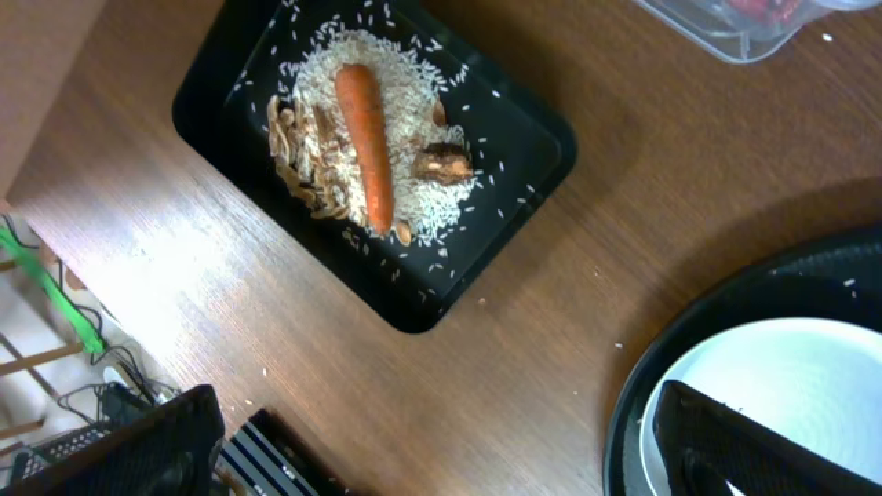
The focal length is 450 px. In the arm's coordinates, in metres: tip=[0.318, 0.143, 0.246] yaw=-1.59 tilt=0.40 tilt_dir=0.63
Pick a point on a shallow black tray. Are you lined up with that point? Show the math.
Shallow black tray: at (234, 76)
Going straight down, the gripper lands at: (523, 249)
Offset right in the image ≈ -0.241 m
Offset up in the image ≈ 0.135 m
Image right, in the arm's axes = (cos(yaw), sin(yaw)) = (cos(-1.59), sin(-1.59)) = (-0.019, -1.000)
Image up, in the arm's axes = (-sin(yaw), cos(yaw)) = (1.000, -0.019)
Move = offset right × image right + offset up × image up = -0.241 × (-0.019, -1.000) + 0.135 × (1.000, -0.019) = (0.140, 0.238) m
New position = tip + move = (0.318, 0.143) + (0.140, 0.238) = (0.458, 0.381) m
Distance to move = √(0.140² + 0.238²) = 0.276 m
Lined up (within 0.02 m)? 0.276 ≥ 0.02, so no
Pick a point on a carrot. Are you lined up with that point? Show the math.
Carrot: at (356, 84)
Going straight down, the gripper lands at: (523, 249)
Offset right in the image ≈ -0.119 m
Offset up in the image ≈ 0.118 m
Image right, in the arm's axes = (cos(yaw), sin(yaw)) = (cos(-1.59), sin(-1.59)) = (-0.019, -1.000)
Image up, in the arm's axes = (-sin(yaw), cos(yaw)) = (1.000, -0.019)
Move = offset right × image right + offset up × image up = -0.119 × (-0.019, -1.000) + 0.118 × (1.000, -0.019) = (0.120, 0.117) m
New position = tip + move = (0.318, 0.143) + (0.120, 0.117) = (0.438, 0.260) m
Distance to move = √(0.120² + 0.117²) = 0.168 m
Lined up (within 0.02 m)? 0.168 ≥ 0.02, so no
